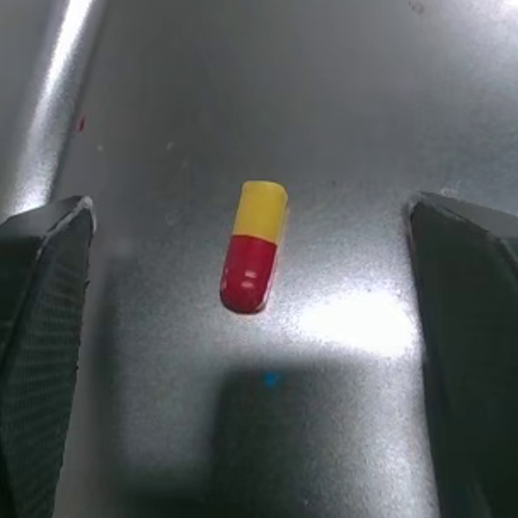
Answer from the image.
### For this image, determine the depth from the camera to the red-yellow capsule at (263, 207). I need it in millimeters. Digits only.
104

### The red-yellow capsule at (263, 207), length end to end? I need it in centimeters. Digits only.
2.1

